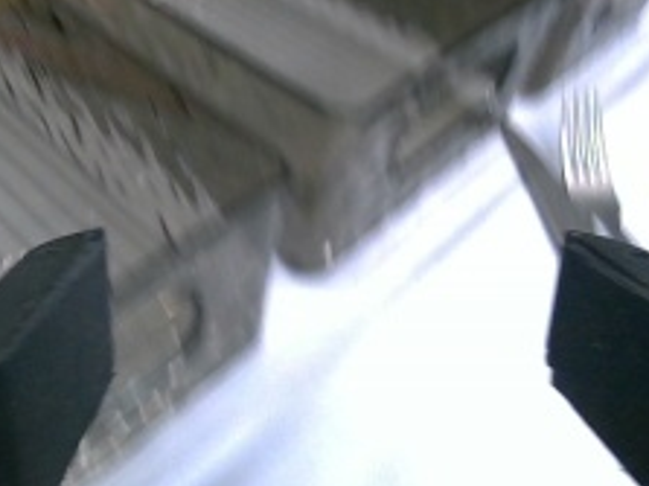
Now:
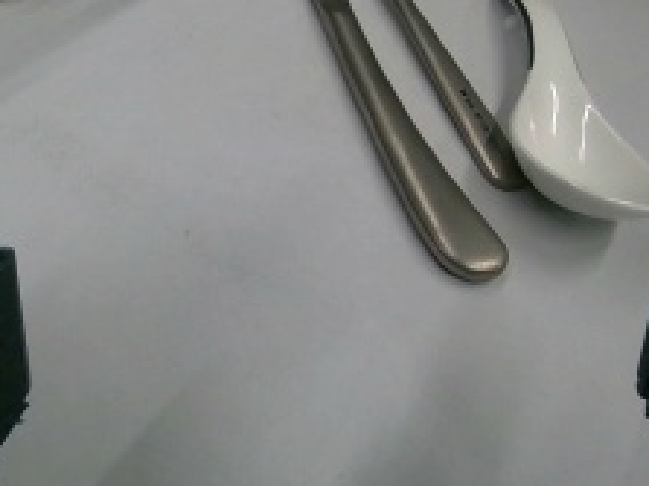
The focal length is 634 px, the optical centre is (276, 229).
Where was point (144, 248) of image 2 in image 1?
out of view
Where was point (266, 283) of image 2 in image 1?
out of view
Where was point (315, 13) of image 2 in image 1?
hidden
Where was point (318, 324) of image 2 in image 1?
out of view
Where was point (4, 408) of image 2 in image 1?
on the gripper
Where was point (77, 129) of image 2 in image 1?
[395, 433]
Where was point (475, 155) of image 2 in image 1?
out of view
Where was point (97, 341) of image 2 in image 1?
out of view
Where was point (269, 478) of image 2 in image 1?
out of view
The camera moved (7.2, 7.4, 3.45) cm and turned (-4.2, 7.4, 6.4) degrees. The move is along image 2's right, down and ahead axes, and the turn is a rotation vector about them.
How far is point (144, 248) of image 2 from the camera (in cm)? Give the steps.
Same point in image 1: out of view, so can't triangulate
Depth by eye ≈ 15.1 cm
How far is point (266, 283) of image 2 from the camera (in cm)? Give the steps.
Same point in image 1: out of view, so can't triangulate
Depth by eye ≈ 15.0 cm
